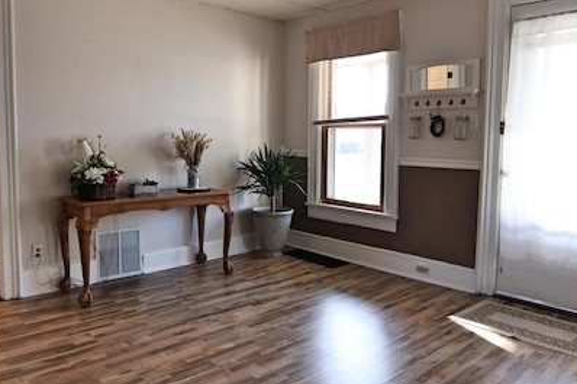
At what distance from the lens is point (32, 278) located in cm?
337

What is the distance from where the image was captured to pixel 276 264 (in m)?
4.41

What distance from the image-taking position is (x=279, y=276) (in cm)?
407

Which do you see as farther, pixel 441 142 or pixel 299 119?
pixel 299 119

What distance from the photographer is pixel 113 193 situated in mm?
3419

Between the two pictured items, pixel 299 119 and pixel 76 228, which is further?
pixel 299 119

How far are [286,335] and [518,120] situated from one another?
217cm

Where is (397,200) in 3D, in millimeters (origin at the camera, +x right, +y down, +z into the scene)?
(928, 68, 4162)

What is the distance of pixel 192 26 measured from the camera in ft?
13.6

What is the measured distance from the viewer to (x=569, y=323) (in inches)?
126

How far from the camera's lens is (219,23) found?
171 inches

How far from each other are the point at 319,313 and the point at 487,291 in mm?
1346

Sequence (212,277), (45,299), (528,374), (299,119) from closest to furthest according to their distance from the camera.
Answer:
(528,374) → (45,299) → (212,277) → (299,119)

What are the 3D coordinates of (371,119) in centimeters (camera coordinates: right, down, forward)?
(74, -66, 430)

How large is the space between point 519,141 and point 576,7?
0.90 metres

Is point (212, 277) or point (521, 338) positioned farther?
point (212, 277)

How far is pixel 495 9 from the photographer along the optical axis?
3458 mm

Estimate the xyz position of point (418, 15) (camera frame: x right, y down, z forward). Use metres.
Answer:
(1.05, -1.45, 3.89)

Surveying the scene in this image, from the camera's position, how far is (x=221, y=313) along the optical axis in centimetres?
317

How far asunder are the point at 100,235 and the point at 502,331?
116 inches

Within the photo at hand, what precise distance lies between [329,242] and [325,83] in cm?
158

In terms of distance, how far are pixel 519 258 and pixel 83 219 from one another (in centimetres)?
310

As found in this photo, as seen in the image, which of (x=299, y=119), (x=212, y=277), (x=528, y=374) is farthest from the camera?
(x=299, y=119)
